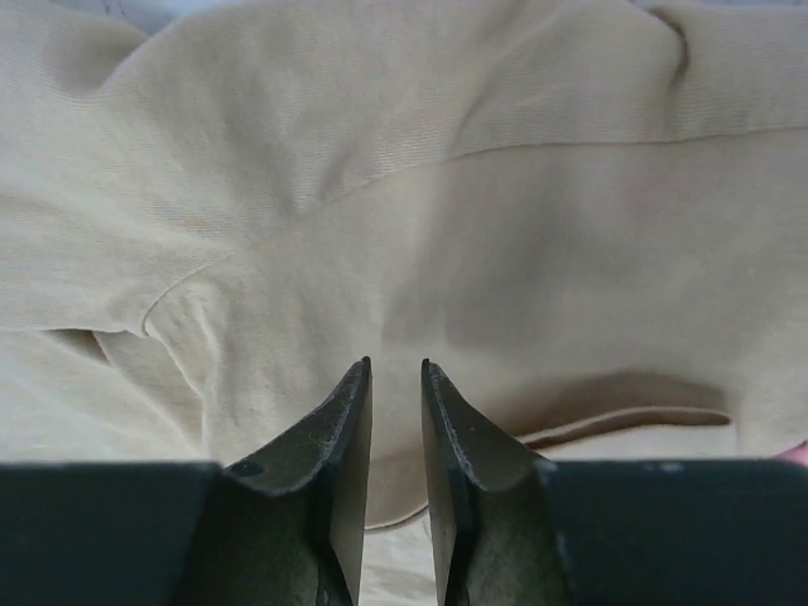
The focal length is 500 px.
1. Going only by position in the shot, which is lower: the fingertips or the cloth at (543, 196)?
The fingertips.
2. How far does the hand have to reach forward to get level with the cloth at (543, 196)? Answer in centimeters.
1.4 centimeters.
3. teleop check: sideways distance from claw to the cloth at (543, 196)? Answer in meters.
0.036 meters to the right.
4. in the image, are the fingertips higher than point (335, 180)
No.
